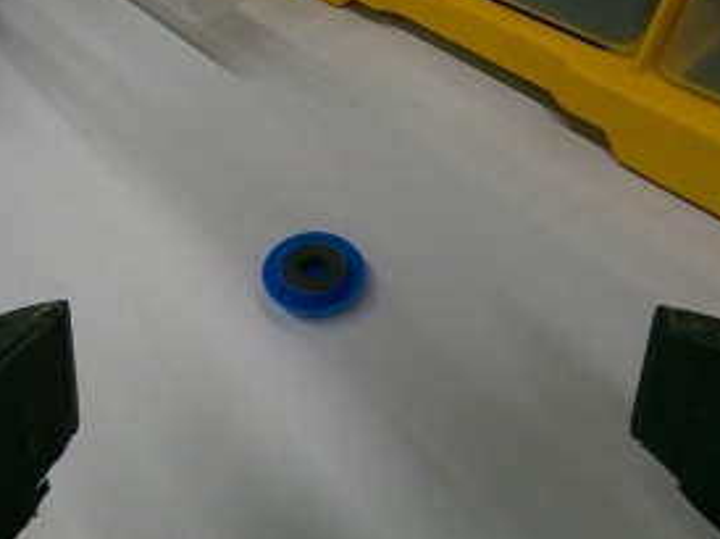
Query: Tell me how wide the blue disc is. (Unit: inches) Number only.
Result: 1.1
Query: please estimate depth for the blue disc
(Unit: inches) Number only.
Result: 6.6
